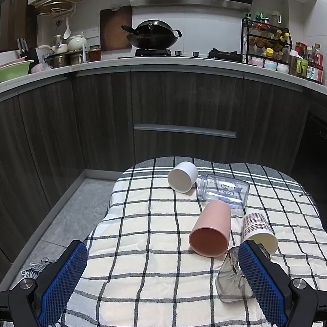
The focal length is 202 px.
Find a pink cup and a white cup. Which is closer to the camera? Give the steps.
Pink cup: at (211, 233), depth ≈ 35.3 cm
White cup: at (183, 176), depth ≈ 49.3 cm
Compare the depths: 35.3 < 49.3
Answer: pink cup
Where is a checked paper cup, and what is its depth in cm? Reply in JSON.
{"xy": [258, 231], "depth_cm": 31.8}
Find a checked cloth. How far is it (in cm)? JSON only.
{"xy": [158, 292], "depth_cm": 29.6}
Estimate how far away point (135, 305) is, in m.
0.275
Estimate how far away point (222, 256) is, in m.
0.356
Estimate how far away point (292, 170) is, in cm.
104.1
